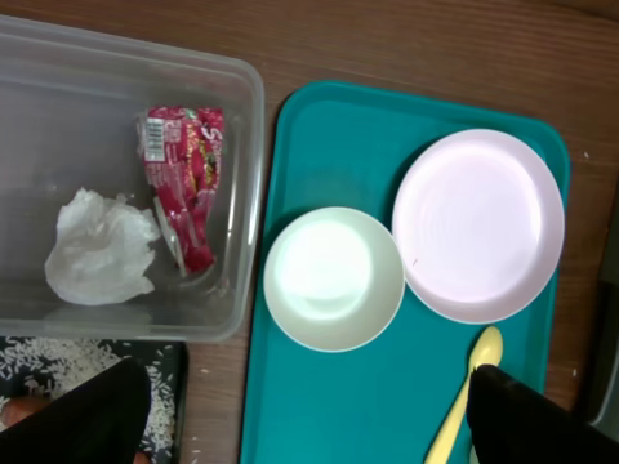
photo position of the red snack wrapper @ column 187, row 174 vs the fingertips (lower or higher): Higher.
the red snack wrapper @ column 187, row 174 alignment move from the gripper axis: 10.1 cm to the left / 3.7 cm down.
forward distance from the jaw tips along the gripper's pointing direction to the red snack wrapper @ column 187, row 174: 26.1 cm.
